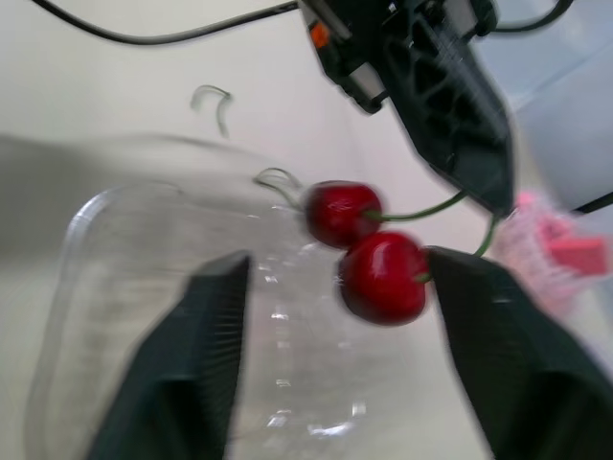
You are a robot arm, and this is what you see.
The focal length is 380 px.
Compare the depth of the cherries at (384, 279) and the surface at (512, 285). Which is farther? -> cherries at (384, 279)
